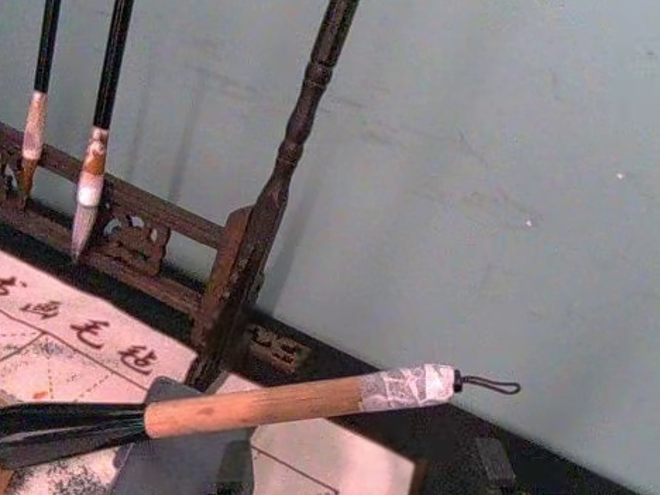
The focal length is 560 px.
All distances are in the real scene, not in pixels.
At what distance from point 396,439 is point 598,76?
268mm

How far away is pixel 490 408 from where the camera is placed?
1.427ft

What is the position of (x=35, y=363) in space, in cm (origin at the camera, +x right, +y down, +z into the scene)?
(-17.1, 6.7, 31.9)

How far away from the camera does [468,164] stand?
38.6 cm

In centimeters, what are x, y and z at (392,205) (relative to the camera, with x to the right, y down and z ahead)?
(4.6, -3.1, 41.0)

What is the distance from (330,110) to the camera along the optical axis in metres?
0.403

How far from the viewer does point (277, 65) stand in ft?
1.329

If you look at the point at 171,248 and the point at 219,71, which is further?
the point at 171,248

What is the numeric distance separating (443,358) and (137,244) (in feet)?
0.805

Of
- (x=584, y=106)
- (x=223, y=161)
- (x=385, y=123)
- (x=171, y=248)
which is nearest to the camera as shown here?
(x=584, y=106)

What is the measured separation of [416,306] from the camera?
16.85 inches

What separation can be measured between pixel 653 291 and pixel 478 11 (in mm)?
221

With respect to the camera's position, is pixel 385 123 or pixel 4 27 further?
pixel 4 27

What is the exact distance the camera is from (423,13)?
1.202 feet

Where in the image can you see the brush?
[258,405]

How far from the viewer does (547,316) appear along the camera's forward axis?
15.78 inches

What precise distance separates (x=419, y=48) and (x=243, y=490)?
1.026ft

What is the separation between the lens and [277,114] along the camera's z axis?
0.416m
